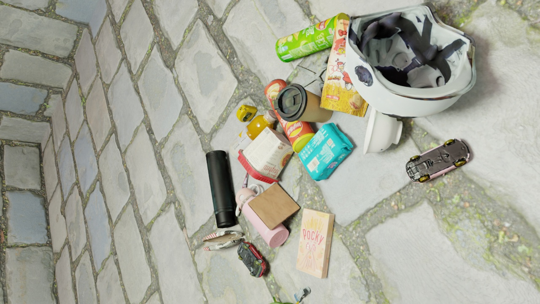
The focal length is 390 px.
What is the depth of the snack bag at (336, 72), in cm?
90.2
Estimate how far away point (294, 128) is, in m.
1.006
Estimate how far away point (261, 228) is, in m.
1.056
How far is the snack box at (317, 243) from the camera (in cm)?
96.3
